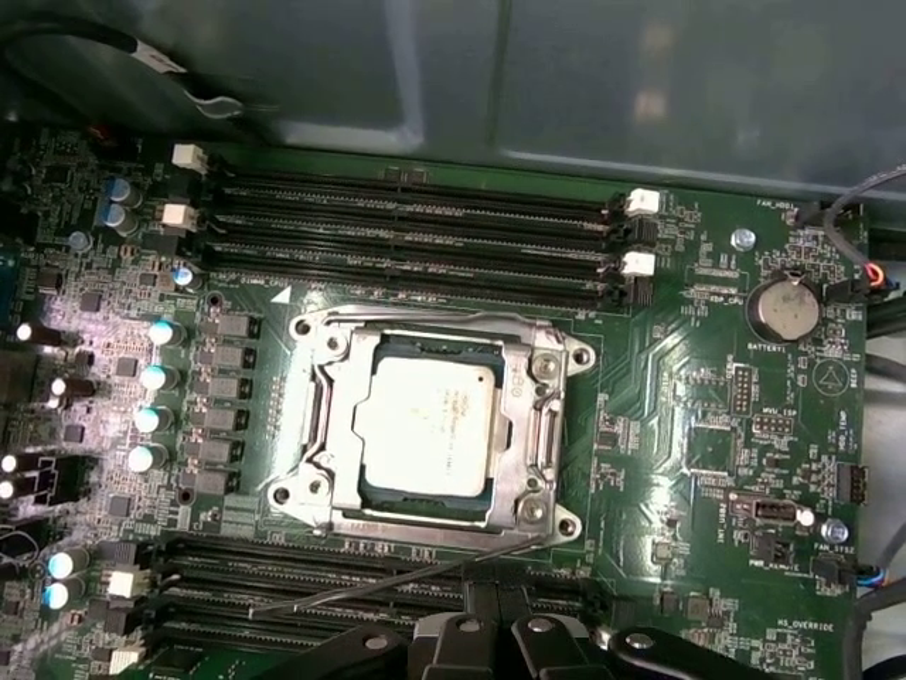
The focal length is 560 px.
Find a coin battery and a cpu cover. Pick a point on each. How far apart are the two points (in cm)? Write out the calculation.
Coin battery: pixel (782, 303), depth ≈ 18.3 cm
Cpu cover: pixel (551, 427), depth ≈ 18.0 cm
Difference in the image plane ≈ 8.7 cm
Depth difference = 18.3 − 18.0 = 0.3 cm
Total distance = √(difference in the image plane² + depth difference²) = √(8.7² + 0.3²) = 8.7 cm
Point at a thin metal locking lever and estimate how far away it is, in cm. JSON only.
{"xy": [398, 578], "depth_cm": 17.8}
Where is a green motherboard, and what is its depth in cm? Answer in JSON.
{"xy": [708, 411], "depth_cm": 18.6}
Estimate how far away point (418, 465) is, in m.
0.177
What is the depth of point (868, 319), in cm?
19.9
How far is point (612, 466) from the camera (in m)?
0.184
